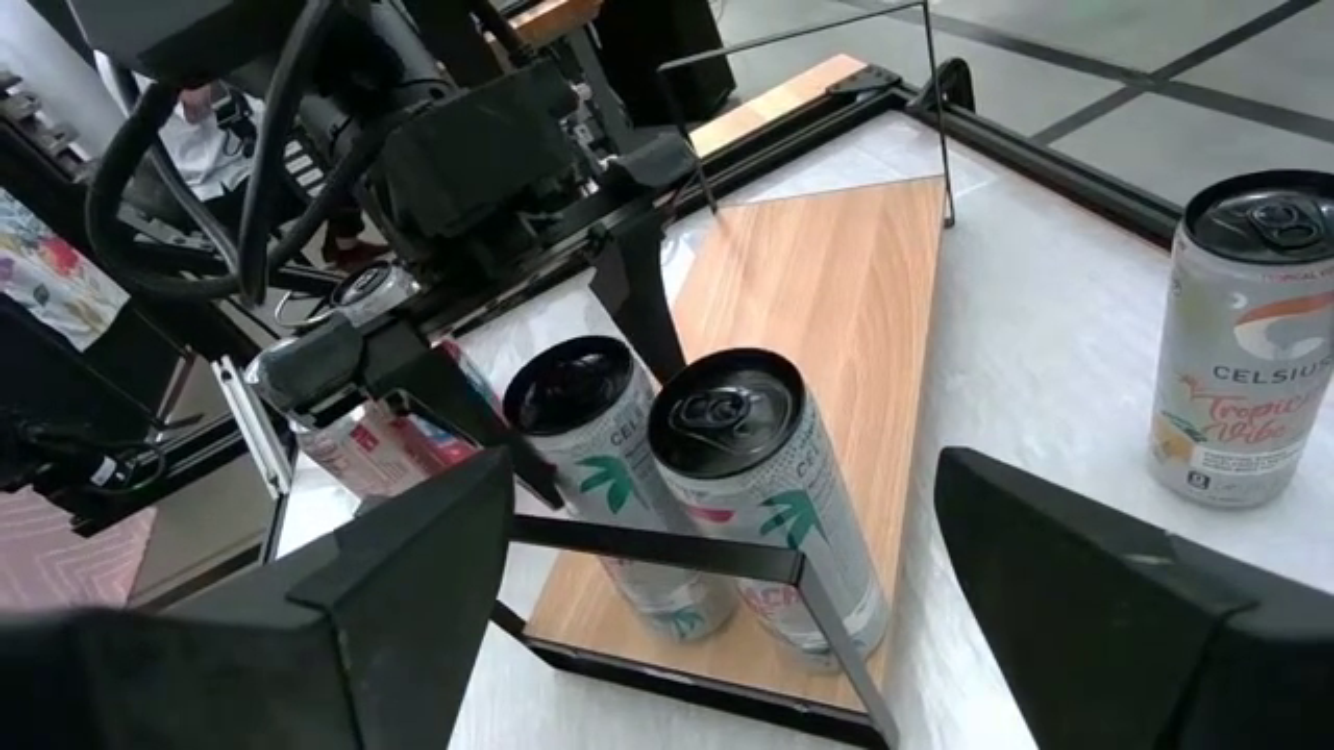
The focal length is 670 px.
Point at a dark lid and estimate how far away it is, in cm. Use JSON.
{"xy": [724, 415], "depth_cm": 22.0}
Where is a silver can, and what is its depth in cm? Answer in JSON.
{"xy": [576, 394], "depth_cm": 25.0}
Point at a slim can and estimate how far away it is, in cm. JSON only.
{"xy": [1247, 330], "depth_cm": 25.2}
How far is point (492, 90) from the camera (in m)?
0.196
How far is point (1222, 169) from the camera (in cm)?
157.6
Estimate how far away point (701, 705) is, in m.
0.357
